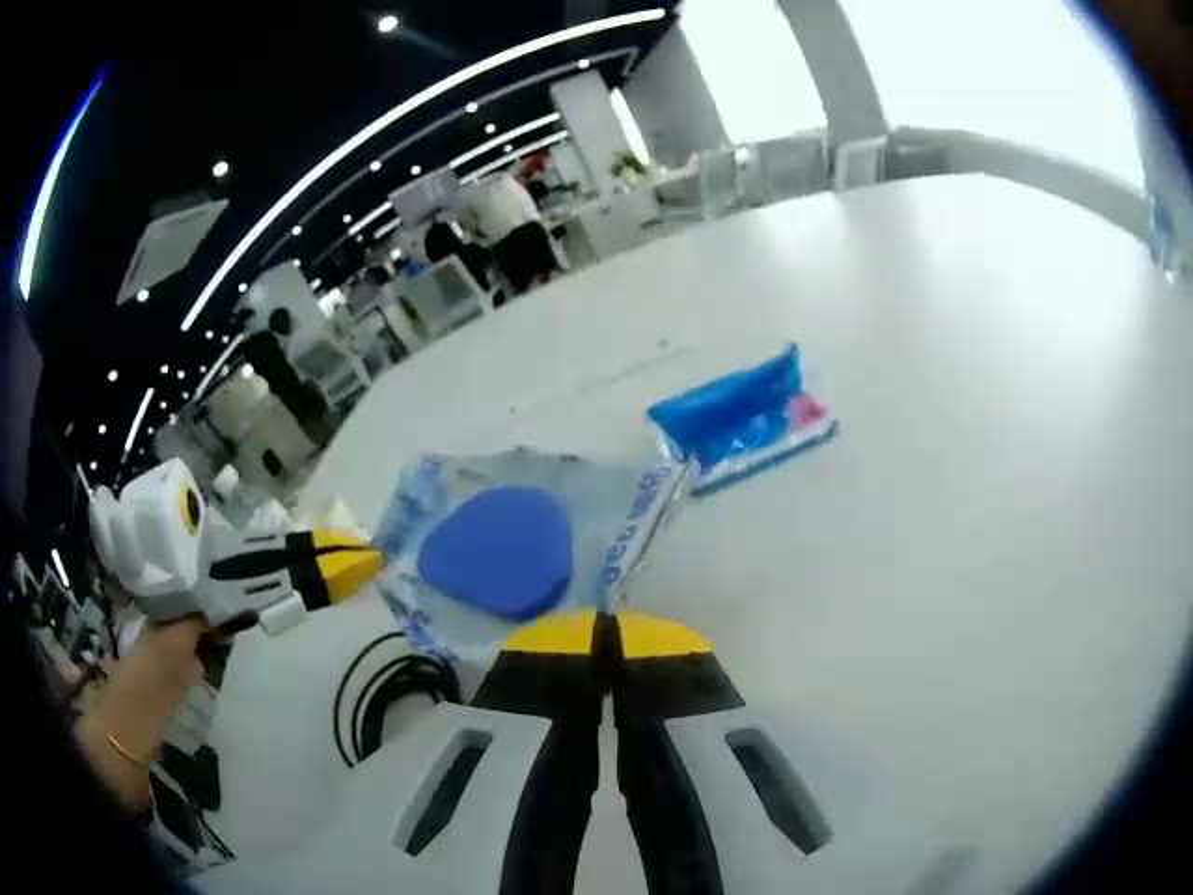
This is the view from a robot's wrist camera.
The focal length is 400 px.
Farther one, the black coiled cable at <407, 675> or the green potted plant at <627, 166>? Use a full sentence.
Between the black coiled cable at <407, 675> and the green potted plant at <627, 166>, the greater distance from the camera belongs to the green potted plant.

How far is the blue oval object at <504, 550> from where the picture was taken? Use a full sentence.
Looking through the camera, the blue oval object at <504, 550> is about 187 millimetres away.

